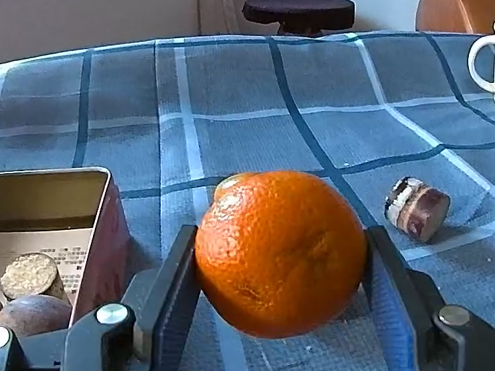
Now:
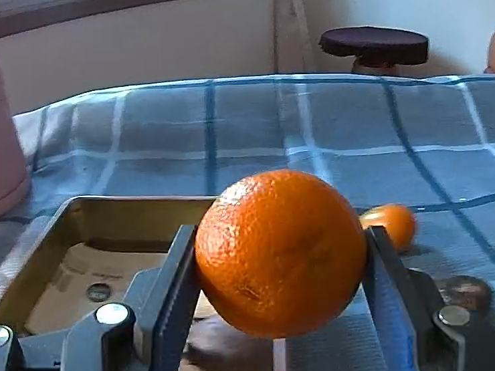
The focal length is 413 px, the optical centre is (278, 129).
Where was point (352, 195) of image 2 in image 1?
[219, 163]
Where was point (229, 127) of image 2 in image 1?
[102, 97]
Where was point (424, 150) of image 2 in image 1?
[310, 112]
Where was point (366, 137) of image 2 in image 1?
[247, 100]
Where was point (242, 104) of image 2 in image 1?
[118, 72]
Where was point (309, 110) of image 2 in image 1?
[186, 75]
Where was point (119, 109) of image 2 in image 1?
out of view
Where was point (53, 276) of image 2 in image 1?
out of view
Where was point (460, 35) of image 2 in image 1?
out of view
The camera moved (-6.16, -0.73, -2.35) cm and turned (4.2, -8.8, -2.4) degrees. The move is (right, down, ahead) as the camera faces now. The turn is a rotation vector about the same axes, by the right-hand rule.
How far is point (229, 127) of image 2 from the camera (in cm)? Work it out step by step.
Match in image 1: (102, 97)
Lens distortion: too large to triangulate
Depth by eye: about 43.2 cm
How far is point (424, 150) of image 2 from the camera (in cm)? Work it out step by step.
Match in image 1: (310, 112)
Lens distortion: too large to triangulate
Depth by eye: about 42.3 cm
